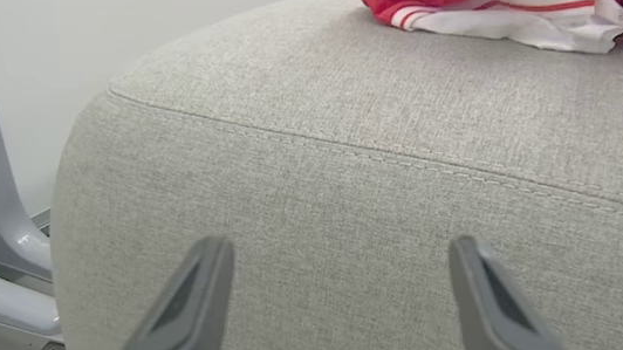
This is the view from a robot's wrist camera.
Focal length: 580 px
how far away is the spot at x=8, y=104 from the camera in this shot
0.632 meters.
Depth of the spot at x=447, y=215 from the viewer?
0.246 meters.
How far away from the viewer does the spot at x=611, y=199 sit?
0.228 meters.
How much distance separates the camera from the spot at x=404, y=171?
0.258 meters.
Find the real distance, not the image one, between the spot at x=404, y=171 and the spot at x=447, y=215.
0.029 meters.
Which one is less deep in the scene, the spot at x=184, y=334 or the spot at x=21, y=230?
The spot at x=184, y=334.
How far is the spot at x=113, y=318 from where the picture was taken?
0.344 meters.
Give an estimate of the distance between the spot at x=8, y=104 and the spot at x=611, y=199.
0.606 meters.
